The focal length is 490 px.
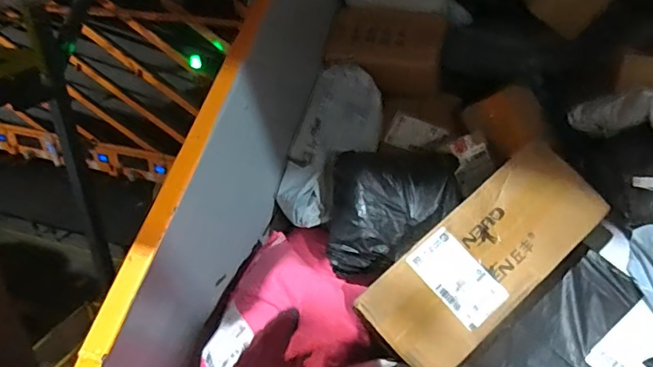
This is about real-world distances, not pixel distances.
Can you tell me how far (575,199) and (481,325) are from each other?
0.23m

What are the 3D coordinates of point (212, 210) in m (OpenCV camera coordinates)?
(-0.162, 0.038, 0.698)

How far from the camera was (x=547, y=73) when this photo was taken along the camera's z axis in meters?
0.96

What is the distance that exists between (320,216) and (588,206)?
16.12 inches

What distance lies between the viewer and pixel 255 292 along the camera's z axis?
66.8cm

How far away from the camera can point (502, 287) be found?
673mm

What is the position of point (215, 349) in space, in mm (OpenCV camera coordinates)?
(-145, 216, 635)

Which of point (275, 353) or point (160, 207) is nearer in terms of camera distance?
point (275, 353)

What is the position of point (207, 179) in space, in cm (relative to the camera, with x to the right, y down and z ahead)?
(-16.4, -0.6, 67.0)

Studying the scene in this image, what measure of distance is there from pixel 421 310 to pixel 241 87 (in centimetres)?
39.5

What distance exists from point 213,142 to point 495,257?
0.42 m

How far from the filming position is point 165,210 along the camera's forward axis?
1.984ft

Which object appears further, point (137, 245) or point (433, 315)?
point (433, 315)

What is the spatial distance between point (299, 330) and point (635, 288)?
1.579ft

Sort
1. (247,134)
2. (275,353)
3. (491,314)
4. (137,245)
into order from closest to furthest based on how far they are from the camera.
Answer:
(275,353), (137,245), (491,314), (247,134)

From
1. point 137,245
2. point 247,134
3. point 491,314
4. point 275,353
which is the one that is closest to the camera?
point 275,353

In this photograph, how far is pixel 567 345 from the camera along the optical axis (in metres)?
0.66

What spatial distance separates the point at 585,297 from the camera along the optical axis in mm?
686

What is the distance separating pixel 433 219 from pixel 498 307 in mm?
168

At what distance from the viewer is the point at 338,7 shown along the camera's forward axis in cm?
97.3

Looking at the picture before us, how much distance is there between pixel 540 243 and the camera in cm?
68.6

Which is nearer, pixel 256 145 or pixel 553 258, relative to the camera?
pixel 553 258

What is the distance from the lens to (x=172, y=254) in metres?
0.66
